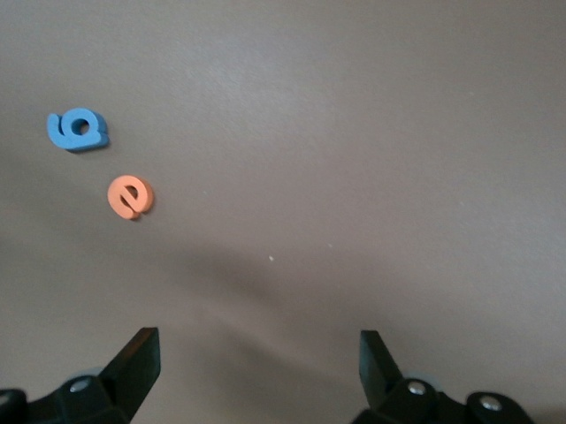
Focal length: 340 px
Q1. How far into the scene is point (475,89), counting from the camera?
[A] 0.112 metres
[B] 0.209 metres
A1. B

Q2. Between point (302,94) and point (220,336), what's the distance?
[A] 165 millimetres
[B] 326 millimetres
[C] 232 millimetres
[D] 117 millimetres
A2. A

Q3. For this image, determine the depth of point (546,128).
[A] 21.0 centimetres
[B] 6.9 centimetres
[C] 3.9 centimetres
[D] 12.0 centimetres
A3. A

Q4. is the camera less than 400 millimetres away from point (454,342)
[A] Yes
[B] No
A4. A

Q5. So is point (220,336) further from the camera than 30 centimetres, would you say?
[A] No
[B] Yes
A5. A

